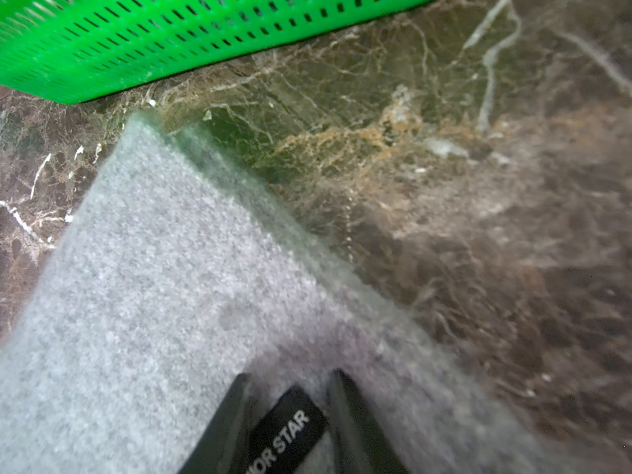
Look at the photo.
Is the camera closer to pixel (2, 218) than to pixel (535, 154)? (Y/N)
N.

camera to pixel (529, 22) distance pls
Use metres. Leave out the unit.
0.113

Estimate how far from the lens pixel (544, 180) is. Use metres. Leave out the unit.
0.105

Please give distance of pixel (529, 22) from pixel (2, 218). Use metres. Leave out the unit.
0.400

